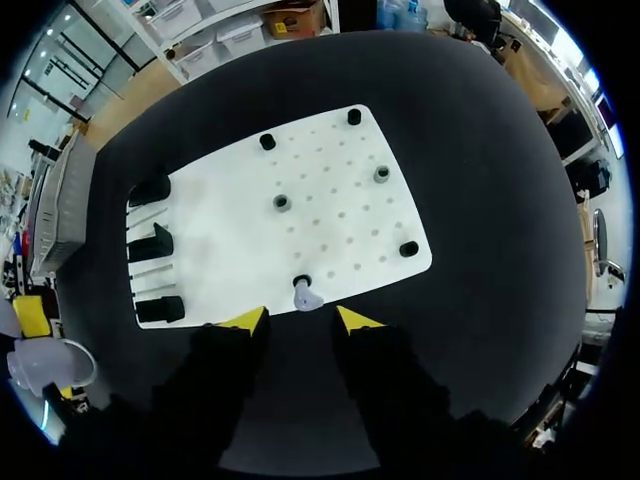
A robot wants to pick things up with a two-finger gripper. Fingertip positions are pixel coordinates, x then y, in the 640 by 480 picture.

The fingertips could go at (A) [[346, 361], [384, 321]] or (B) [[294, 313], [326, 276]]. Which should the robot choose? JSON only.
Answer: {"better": "B", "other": "misses"}

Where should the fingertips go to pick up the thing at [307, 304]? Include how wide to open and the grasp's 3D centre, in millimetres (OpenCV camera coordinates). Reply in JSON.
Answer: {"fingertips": [[293, 314], [325, 275]], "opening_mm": 36, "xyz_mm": [1, 43, 142]}

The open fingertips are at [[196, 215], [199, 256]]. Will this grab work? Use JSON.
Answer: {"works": false, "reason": "misses"}

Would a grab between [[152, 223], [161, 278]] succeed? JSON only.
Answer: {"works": true}

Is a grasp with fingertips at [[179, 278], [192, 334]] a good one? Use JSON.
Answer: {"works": true}

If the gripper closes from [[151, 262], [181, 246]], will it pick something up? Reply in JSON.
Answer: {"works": false, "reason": "misses"}

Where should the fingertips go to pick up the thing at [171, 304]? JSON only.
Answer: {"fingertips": [[173, 280], [193, 334]]}

